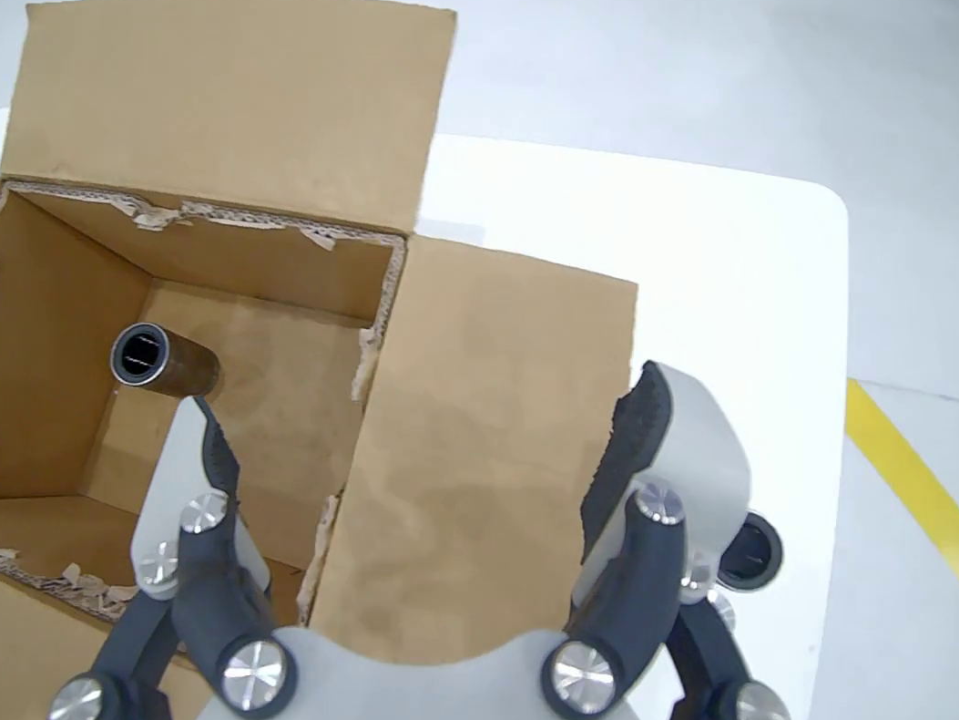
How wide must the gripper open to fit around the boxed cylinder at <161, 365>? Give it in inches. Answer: 2 inches
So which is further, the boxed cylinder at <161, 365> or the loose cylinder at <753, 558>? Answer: the boxed cylinder
